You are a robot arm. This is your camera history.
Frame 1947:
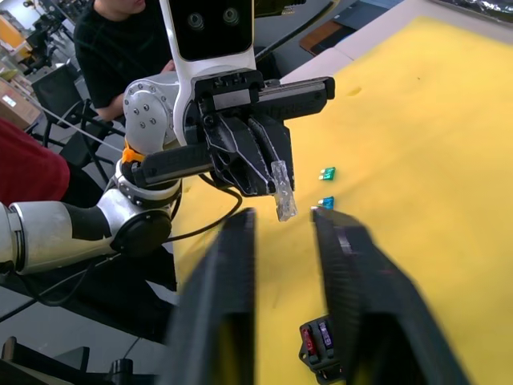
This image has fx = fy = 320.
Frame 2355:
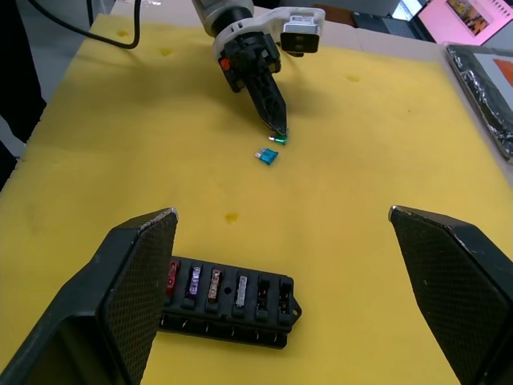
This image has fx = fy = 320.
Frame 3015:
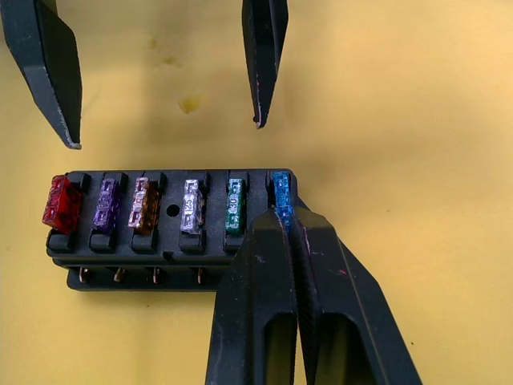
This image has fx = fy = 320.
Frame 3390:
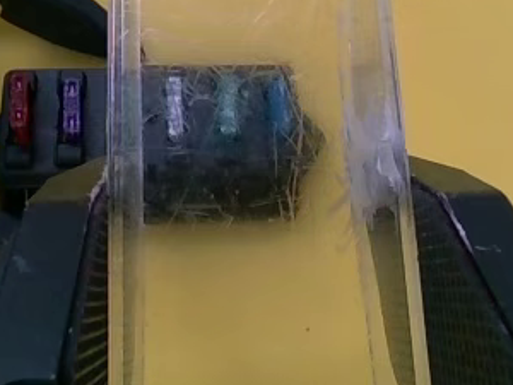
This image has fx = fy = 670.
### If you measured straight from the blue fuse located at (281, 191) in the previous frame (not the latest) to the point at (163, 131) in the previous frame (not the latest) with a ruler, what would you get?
about 0.082 m

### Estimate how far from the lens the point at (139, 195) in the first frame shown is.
about 0.319 m

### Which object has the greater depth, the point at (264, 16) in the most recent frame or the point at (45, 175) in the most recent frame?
the point at (45, 175) in the most recent frame

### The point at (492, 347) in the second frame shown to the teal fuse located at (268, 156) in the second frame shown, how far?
about 0.259 m

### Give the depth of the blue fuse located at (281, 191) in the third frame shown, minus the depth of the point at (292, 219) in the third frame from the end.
-0.170 m

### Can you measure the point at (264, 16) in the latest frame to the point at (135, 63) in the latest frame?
about 0.021 m

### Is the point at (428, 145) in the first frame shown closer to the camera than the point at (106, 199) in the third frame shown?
no

